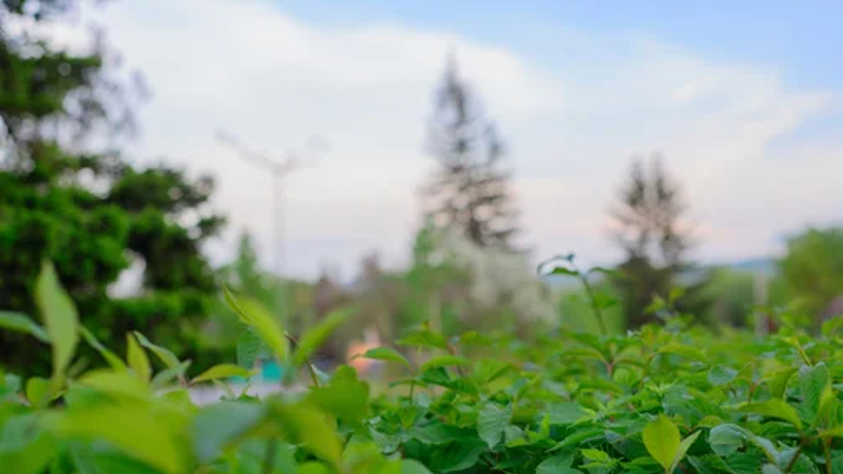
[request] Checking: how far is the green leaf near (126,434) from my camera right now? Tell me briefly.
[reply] 586 millimetres or so.
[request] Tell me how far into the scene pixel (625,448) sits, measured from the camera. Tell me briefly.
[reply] About 1126 millimetres from the camera.
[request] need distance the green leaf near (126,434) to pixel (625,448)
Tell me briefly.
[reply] About 628 millimetres apart.
